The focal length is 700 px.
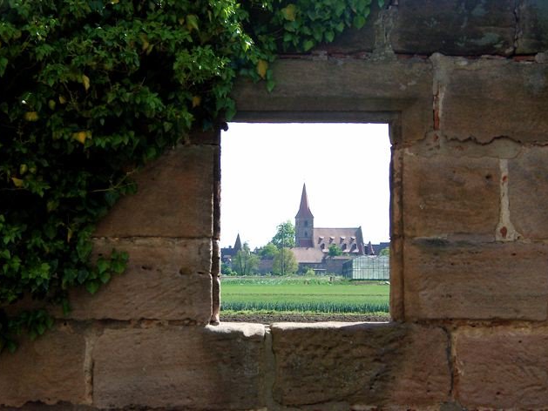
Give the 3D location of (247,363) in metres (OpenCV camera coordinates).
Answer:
(-0.14, 0.83, 3.68)

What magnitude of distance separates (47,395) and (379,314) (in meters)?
11.6

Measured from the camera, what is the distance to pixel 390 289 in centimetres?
382

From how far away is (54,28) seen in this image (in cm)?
349

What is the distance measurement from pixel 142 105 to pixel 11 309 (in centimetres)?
128

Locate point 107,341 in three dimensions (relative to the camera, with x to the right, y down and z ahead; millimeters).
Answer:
(-872, 714, 3683)

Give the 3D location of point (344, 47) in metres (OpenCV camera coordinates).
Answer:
(0.38, -0.86, 3.82)

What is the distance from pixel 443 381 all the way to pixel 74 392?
6.37 feet

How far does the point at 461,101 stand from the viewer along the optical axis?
12.4ft

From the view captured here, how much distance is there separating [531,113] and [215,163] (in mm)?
1719

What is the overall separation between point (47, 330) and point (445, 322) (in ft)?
6.90

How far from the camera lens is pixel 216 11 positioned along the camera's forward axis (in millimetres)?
3513

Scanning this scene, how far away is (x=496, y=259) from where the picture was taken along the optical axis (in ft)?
12.2

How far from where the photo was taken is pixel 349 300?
2202cm

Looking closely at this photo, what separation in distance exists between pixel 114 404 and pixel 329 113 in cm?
193

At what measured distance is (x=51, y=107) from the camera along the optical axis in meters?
3.51

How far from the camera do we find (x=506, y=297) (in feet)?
12.2

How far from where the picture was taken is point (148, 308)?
12.1 feet
